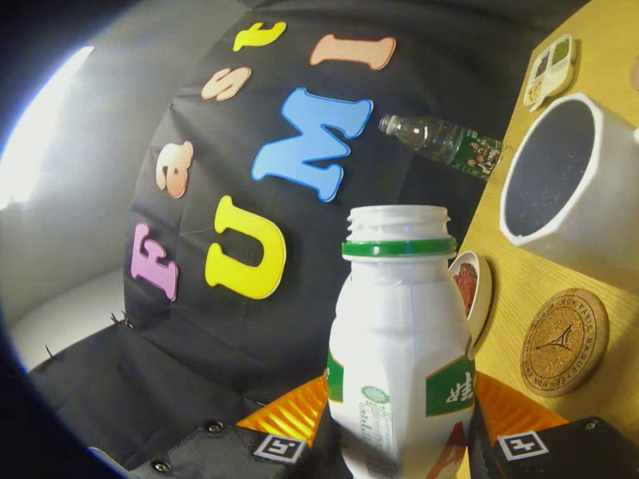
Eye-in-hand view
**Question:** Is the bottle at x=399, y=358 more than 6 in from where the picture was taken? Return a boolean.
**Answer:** False

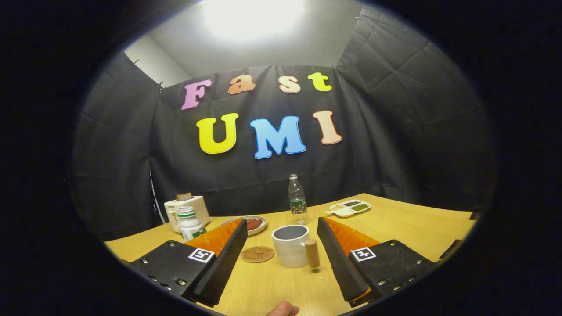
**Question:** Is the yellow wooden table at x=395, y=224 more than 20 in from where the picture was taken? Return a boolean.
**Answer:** False

